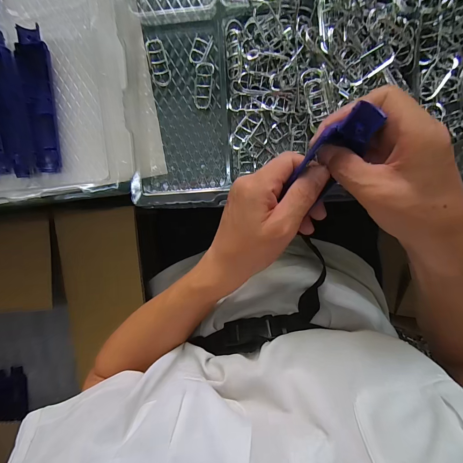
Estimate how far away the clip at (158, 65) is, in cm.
32.4
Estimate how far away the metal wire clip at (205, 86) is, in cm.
32.3
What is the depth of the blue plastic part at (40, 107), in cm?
33.3
